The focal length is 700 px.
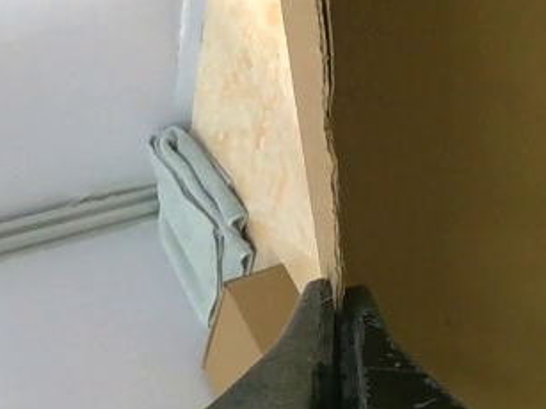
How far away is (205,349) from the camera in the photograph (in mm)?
743

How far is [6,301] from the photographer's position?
0.798 meters

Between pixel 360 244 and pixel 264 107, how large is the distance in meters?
0.424

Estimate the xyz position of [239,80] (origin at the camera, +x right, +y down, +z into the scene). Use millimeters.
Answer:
(-30, -113, 646)

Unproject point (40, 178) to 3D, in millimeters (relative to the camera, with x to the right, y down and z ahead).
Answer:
(-258, -29, 807)

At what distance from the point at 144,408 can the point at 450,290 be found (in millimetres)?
602

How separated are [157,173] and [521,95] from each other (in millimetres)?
643

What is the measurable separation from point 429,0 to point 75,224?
716 millimetres

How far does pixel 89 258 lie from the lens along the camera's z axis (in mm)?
850

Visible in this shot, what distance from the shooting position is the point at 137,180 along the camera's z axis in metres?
0.885

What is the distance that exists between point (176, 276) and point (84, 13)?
0.329 metres

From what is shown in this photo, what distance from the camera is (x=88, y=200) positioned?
0.870 m

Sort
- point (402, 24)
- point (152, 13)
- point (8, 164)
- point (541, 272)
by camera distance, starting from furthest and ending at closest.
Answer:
1. point (8, 164)
2. point (152, 13)
3. point (541, 272)
4. point (402, 24)

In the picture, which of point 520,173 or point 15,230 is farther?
point 15,230

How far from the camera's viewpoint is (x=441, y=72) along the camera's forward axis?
7.85 inches

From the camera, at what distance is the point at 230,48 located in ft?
2.129

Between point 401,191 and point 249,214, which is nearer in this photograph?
point 401,191

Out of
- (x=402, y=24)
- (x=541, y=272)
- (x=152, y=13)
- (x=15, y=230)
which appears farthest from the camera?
(x=15, y=230)

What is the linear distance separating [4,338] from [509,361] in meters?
0.667

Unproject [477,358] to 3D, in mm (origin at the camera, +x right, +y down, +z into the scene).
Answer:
(65, 49, 215)

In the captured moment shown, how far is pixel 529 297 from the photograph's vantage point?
0.710ft

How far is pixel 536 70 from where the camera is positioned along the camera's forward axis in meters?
0.205

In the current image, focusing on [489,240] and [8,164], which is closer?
[489,240]
